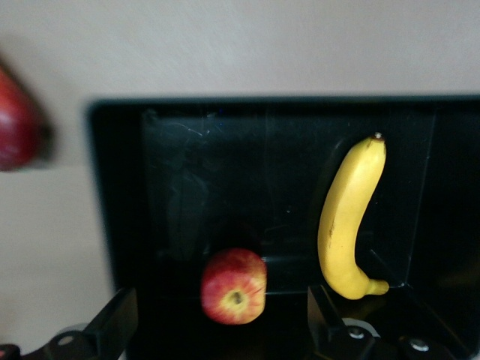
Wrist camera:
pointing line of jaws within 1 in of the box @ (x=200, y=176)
No
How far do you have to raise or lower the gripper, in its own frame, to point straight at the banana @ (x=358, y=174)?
Up 6.1 cm
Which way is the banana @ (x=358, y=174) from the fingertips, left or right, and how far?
Right 12.1 cm
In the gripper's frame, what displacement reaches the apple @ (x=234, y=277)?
Right 0.3 cm / down 3.5 cm / forward 10.4 cm
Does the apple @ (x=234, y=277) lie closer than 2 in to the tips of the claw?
No
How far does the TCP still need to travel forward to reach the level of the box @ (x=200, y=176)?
~14.5 cm
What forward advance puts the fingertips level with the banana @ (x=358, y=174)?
~11.8 cm
